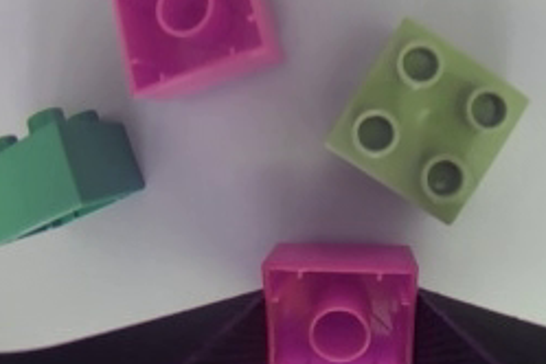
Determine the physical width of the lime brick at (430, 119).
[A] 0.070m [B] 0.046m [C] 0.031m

C

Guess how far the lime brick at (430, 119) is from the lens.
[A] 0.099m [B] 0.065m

A

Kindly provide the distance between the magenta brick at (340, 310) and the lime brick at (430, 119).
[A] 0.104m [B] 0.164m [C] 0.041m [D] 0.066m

C

